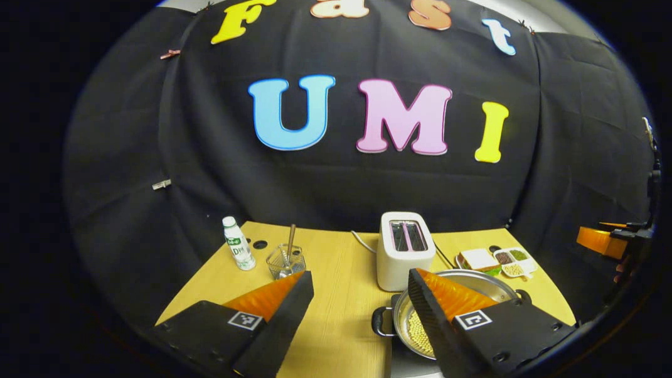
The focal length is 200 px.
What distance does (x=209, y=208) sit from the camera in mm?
826

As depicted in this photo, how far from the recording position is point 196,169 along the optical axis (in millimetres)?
761

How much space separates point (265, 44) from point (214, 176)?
2.157ft

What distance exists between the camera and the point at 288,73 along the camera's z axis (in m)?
0.605

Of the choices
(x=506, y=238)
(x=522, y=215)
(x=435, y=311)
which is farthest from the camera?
(x=522, y=215)

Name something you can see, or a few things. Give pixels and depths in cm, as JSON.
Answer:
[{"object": "spoon", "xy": [292, 239], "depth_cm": 53.9}, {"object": "small white bottle", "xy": [238, 243], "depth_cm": 50.5}, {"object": "white two-slot toaster", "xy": [405, 250], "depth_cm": 41.6}, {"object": "yellow wooden table", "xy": [342, 316], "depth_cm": 39.4}]

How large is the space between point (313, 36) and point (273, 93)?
298 mm

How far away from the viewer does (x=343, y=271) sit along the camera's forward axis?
551mm

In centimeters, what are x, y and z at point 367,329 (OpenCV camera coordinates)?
(5.7, 36.4, 34.7)

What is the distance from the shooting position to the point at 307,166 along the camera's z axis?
73.5 centimetres

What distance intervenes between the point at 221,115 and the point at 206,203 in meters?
0.457

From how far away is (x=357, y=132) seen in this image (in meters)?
0.672

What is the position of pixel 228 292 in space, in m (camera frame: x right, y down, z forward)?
(-0.320, 0.335, 0.446)

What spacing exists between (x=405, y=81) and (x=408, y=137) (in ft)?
0.782

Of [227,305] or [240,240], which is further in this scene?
[240,240]

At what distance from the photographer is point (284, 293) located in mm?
105

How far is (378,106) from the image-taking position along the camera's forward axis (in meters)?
0.627
